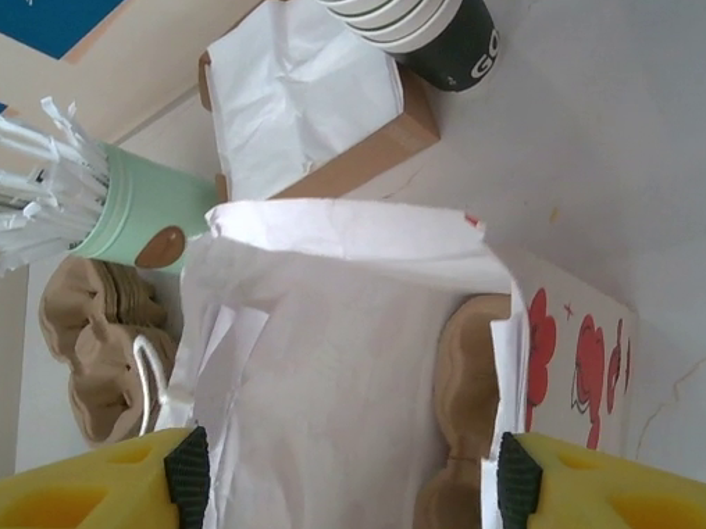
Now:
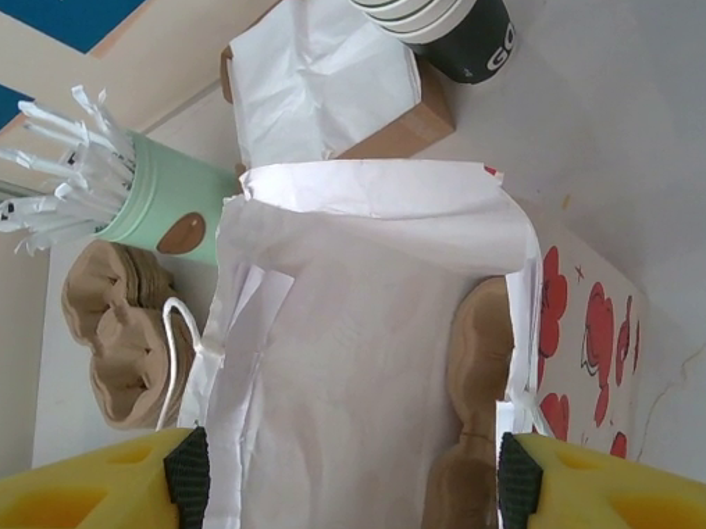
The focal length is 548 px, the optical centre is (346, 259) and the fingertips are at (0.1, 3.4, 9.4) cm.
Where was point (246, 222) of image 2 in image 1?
[215, 260]
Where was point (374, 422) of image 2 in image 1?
[358, 452]
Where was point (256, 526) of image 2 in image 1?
out of view
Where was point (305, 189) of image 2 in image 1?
[275, 228]
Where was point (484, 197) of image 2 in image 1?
[465, 247]
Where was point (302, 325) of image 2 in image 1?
[279, 360]
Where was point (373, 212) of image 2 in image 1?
[347, 254]
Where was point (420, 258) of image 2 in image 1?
[403, 281]
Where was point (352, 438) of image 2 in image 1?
[335, 470]
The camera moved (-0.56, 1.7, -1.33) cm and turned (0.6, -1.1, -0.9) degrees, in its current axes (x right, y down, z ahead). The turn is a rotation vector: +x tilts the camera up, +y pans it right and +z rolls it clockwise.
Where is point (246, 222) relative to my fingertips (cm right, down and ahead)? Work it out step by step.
In image 1: (215, 260)
Lens distortion: small
Without the rotation = (215, 260) rotated by (-0.6, 1.1, 0.9) degrees = (226, 264)
Disparity in y = 264 - 222 = 42 px
Pixels from centre = 264 - 259 = 5 px
Depth = (focal length * move down - pixels from centre * move ahead) / disparity = (548 * 1.7 - 5 * (-1.33)) / 42 = (931.6 - (-6.65)) / 42 = 938.25 / 42 = 22.3 cm
Right of the camera = (x - centre x) * depth / focal length = (246 - 346) * 22.3 / 548 = -4.1 cm
Down from the camera = (y - centre y) * depth / focal length = (222 - 259) * 22.3 / 548 = -1.5 cm
From the fingertips = (right, down, depth) - fingertips = (-4.1, -1.5, 22.3) - (0.1, 3.4, 9.4) = (-4.2, -4.9, 12.9) cm
Between the fingers? no
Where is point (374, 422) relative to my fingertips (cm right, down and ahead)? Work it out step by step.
In image 1: (358, 452)
Lens distortion: small
Without the rotation = (358, 452) rotated by (-0.6, 1.1, 0.9) degrees = (366, 459)
Disparity in y = 459 - 422 = 37 px
Pixels from centre = 459 - 259 = 200 px
Depth = (focal length * move down - pixels from centre * move ahead) / disparity = (548 * 1.7 - 200 * (-1.33)) / 37 = (931.6 - (-266)) / 37 = 1197.6 / 37 = 32.4 cm
Right of the camera = (x - centre x) * depth / focal length = (374 - 346) * 32.4 / 548 = 1.7 cm
Down from the camera = (y - centre y) * depth / focal length = (422 - 259) * 32.4 / 548 = 9.6 cm
From the fingertips = (right, down, depth) - fingertips = (1.7, 9.6, 32.4) - (0.1, 3.4, 9.4) = (1.6, 6.2, 23.0) cm
Between the fingers? no
